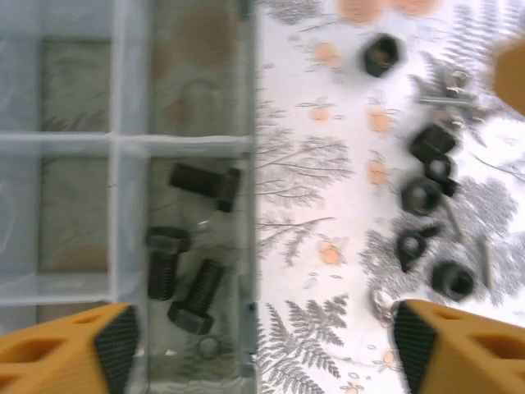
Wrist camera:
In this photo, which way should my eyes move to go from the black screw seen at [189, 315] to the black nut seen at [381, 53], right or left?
right
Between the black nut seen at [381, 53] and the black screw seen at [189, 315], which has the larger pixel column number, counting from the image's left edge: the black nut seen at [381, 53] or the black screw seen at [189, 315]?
the black nut
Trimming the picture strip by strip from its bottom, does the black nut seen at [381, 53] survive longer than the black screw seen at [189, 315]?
yes
